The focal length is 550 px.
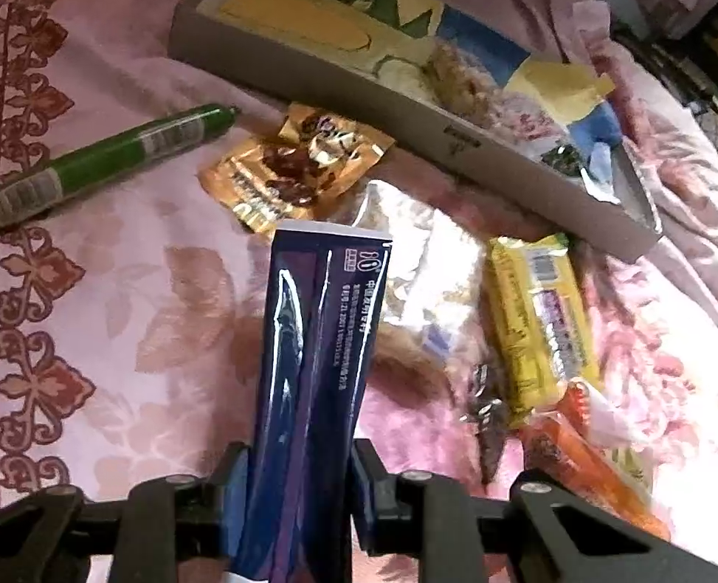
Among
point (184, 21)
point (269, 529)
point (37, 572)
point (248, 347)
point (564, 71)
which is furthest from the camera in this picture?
point (564, 71)

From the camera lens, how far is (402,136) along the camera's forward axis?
1.035ft

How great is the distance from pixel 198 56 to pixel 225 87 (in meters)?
0.034

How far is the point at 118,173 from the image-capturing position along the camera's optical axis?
0.732ft

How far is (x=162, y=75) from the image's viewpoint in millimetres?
262

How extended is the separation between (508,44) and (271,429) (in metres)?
0.489

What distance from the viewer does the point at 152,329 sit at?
0.195 m

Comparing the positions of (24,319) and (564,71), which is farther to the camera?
(564,71)

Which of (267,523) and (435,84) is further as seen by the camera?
(435,84)

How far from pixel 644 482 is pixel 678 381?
6.98 inches

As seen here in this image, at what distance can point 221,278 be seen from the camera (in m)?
0.223

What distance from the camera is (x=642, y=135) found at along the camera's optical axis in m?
0.529

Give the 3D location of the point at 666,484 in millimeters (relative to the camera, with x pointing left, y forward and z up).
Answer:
(-178, 262, -105)

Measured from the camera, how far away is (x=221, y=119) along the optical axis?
10.33 inches

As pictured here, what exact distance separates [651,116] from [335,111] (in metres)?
0.445

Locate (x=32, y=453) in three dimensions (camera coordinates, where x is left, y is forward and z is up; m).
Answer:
(0.102, 0.145, -0.051)

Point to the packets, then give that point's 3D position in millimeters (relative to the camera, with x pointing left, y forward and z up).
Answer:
(543, 320), at (-96, 273, -14)

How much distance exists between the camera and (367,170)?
296mm
